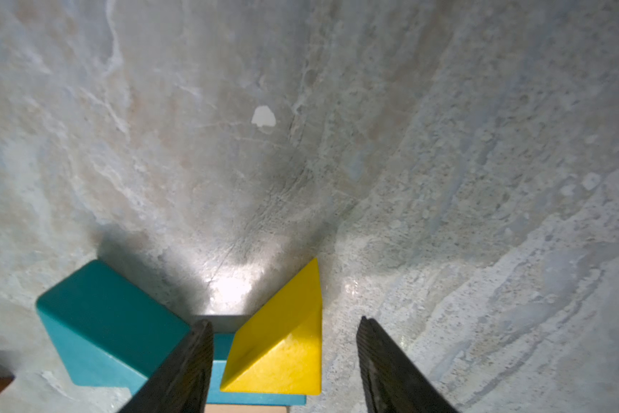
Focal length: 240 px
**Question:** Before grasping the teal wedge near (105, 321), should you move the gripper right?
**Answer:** No.

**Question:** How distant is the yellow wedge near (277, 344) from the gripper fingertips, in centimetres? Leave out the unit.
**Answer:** 1.2

